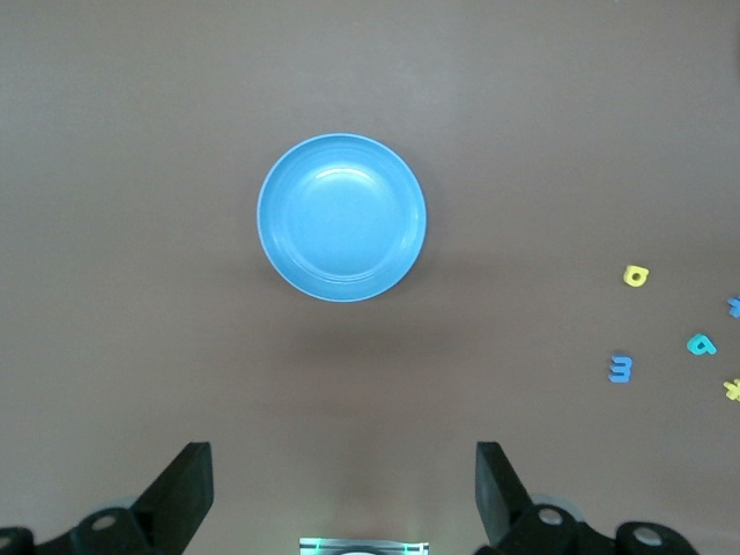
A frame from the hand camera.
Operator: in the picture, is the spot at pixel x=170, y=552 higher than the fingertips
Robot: No.
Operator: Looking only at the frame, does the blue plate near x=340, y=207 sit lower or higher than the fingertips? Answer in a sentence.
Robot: In the frame, the blue plate near x=340, y=207 appears higher than the fingertips.
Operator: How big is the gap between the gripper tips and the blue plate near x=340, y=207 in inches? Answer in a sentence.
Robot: Measured at the fingertips, my distance to the blue plate is 16.0 in.
